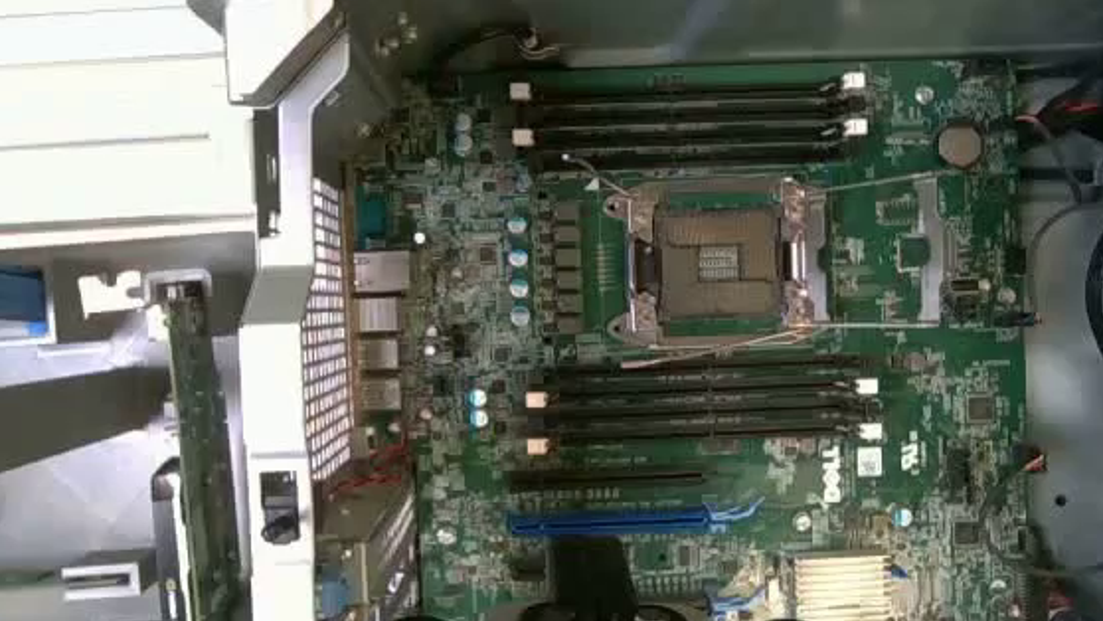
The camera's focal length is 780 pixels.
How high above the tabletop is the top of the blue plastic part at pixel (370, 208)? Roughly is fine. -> about 29mm
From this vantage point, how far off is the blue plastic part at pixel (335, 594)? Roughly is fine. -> about 241mm
